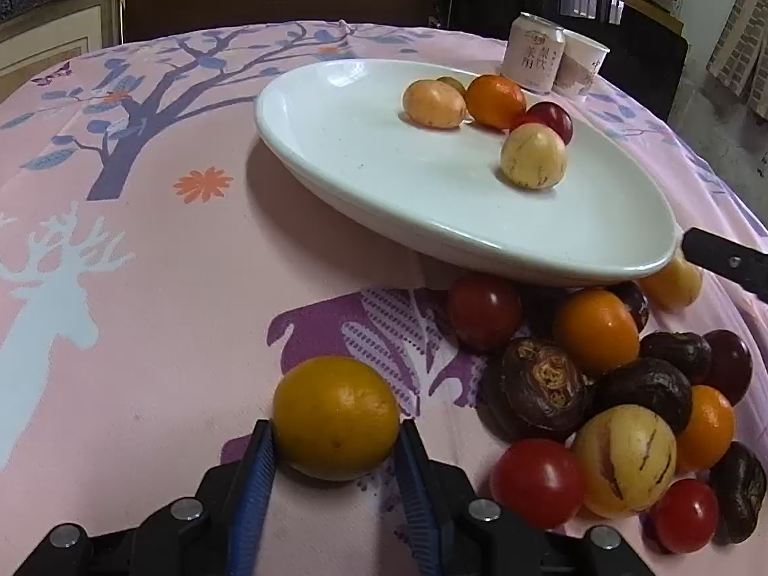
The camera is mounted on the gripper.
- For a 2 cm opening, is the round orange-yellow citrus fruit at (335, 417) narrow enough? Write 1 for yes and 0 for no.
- 0
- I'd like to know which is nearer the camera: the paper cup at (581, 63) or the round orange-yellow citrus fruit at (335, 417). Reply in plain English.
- The nearer to the camera, of the paper cup at (581, 63) and the round orange-yellow citrus fruit at (335, 417), is the round orange-yellow citrus fruit.
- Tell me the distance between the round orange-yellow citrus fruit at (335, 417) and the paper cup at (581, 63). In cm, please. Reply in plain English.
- The segment joining the round orange-yellow citrus fruit at (335, 417) and the paper cup at (581, 63) has a length of 50.7 cm.
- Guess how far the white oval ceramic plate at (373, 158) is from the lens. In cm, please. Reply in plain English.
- In this image, the depth of the white oval ceramic plate at (373, 158) is roughly 21.8 cm.
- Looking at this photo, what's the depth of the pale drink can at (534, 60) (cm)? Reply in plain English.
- The camera is separated from the pale drink can at (534, 60) by 34.2 cm.
